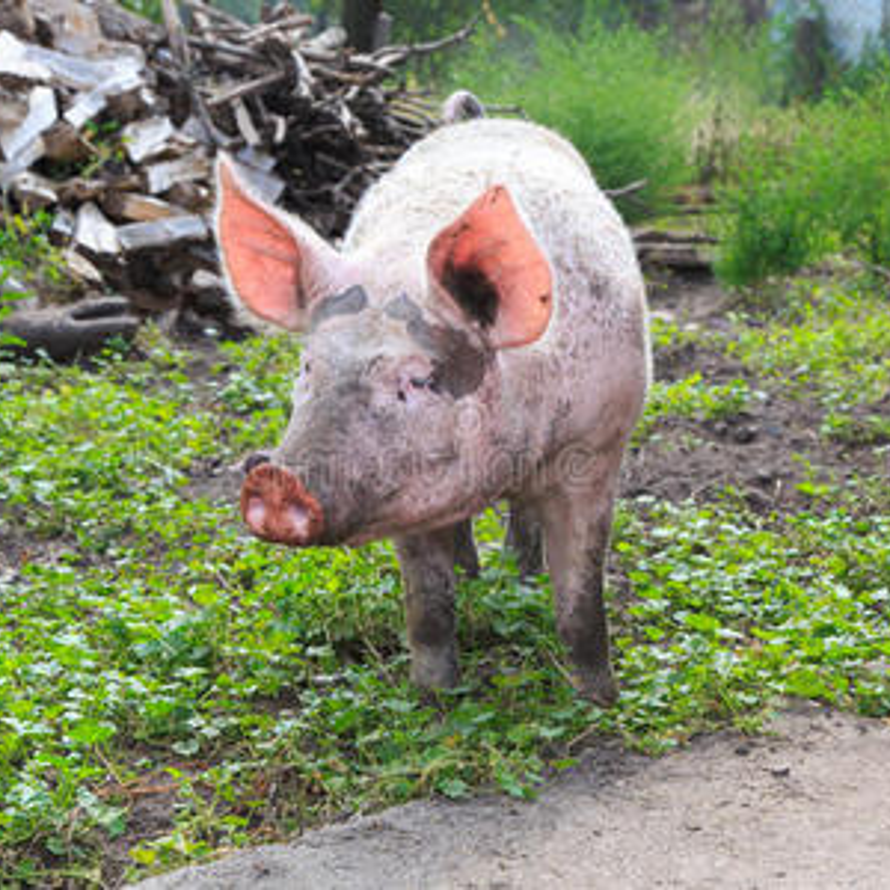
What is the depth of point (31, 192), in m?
7.781
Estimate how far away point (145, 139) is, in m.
8.527
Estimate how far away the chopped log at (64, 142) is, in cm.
810.5
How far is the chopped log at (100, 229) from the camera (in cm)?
789.1
